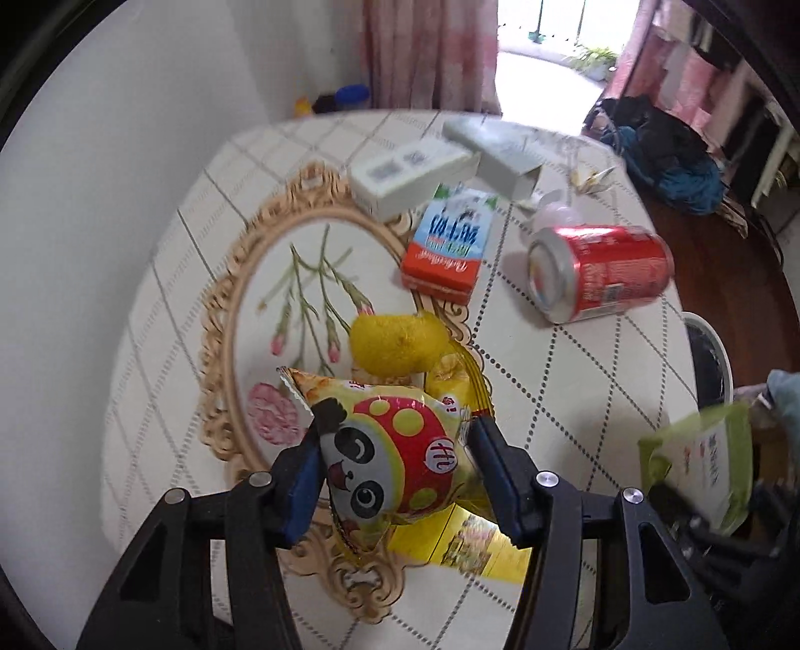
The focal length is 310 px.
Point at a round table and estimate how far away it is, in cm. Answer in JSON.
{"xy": [164, 300], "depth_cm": 23.0}
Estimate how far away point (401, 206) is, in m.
0.239
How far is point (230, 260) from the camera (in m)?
0.239
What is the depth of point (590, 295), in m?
0.161
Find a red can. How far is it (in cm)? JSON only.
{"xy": [599, 272], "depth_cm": 15.7}
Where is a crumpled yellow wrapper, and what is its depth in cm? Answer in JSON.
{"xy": [451, 385], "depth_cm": 18.5}
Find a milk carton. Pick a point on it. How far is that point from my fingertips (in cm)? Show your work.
Where the fingertips would meet: at (402, 420), depth ≈ 13.1 cm
Milk carton: at (450, 245), depth ≈ 19.9 cm
Forward = object depth - fingertip depth = 19.9 - 13.1 = 6.8 cm
Right of the fingertips ≈ 3.2 cm
Down from the fingertips ≈ -9.8 cm
Distance = sqrt(forward^2 + right^2 + down^2) = sqrt(6.8^2 + 3.2^2 + (-9.8)^2) = 12.3 cm
